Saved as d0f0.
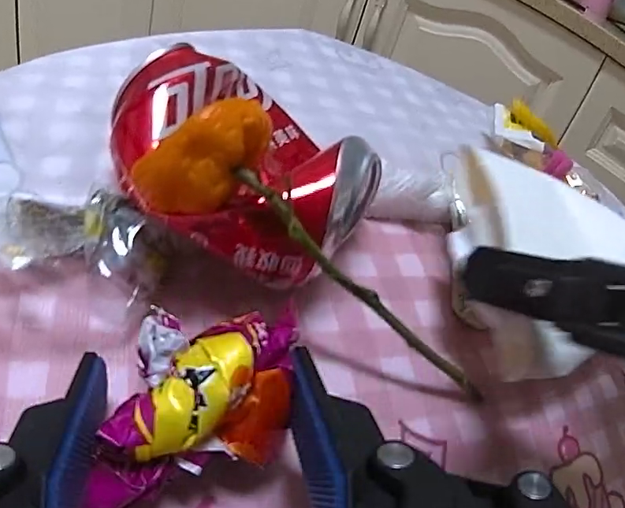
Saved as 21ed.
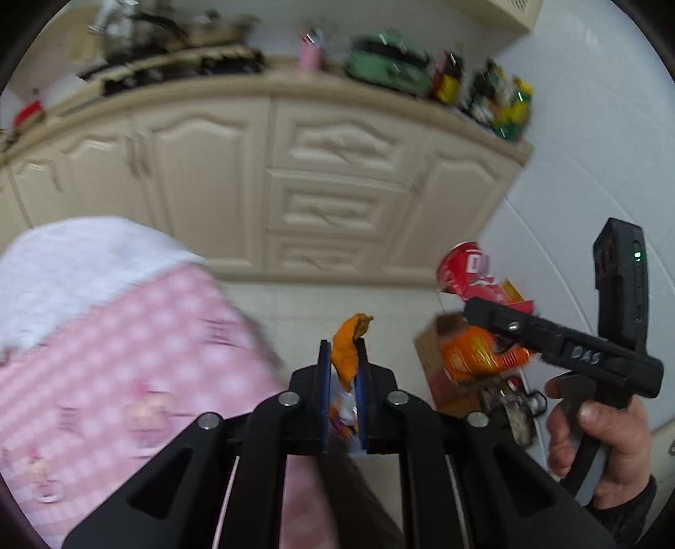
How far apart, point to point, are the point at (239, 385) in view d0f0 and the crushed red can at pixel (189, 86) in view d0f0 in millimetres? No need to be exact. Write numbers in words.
one hundred six millimetres
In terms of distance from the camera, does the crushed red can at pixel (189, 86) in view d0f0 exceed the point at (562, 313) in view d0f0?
yes
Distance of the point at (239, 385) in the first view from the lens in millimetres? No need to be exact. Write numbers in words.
ninety-seven millimetres
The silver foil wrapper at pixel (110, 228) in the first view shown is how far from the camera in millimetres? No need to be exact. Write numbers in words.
one hundred forty millimetres
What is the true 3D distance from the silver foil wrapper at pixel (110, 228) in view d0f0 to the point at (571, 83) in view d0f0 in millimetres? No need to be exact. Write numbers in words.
eight hundred one millimetres
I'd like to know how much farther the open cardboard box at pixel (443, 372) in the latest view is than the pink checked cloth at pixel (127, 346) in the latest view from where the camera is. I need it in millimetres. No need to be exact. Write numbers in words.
six hundred fifty-eight millimetres
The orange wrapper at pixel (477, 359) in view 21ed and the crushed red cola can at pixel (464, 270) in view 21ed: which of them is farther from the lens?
the orange wrapper
